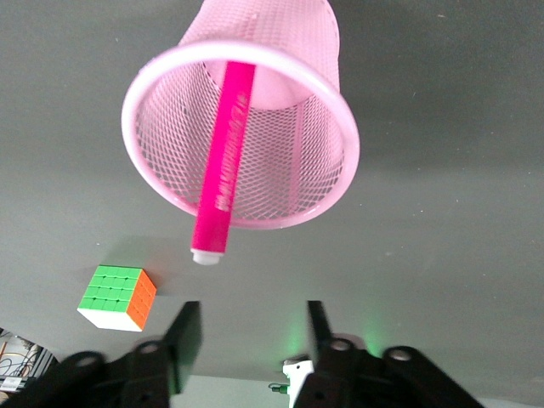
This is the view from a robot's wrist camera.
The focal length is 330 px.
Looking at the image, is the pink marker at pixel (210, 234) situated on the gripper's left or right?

I'd say left.

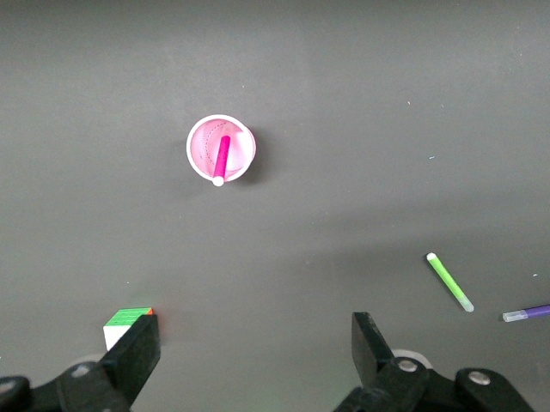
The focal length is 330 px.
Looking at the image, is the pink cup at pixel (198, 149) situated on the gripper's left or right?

I'd say left.

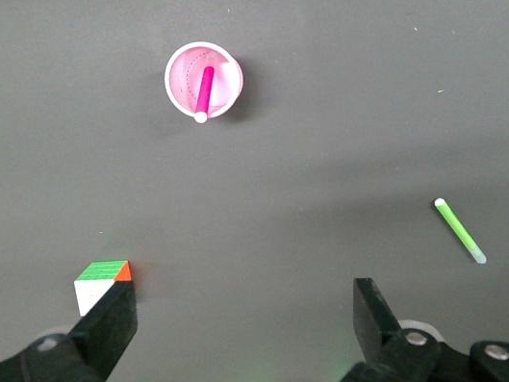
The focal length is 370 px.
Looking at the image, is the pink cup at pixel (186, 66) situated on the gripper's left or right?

I'd say left.

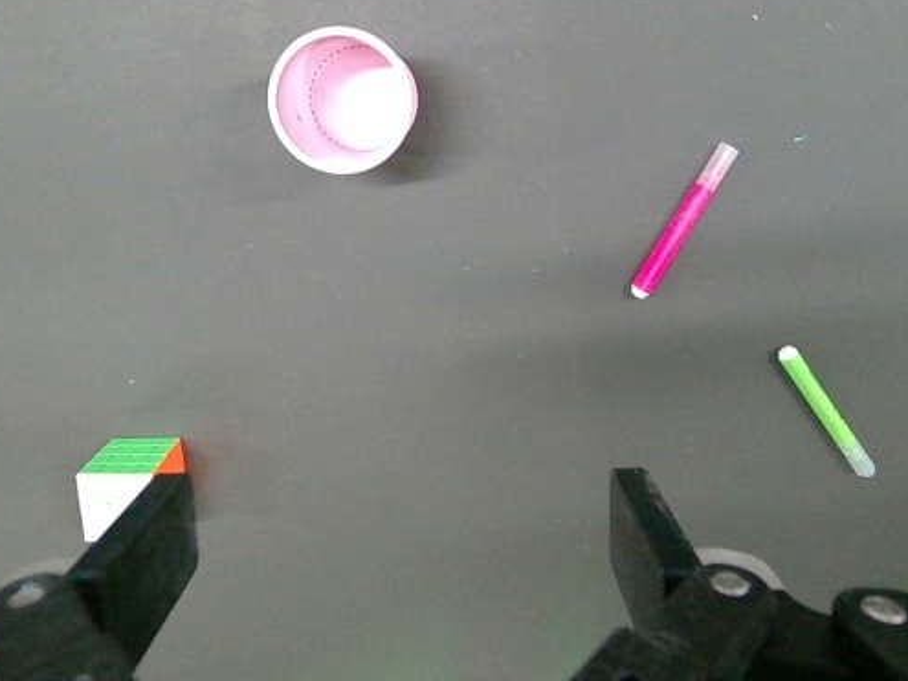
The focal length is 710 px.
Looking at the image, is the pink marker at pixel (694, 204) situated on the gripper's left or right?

I'd say right.

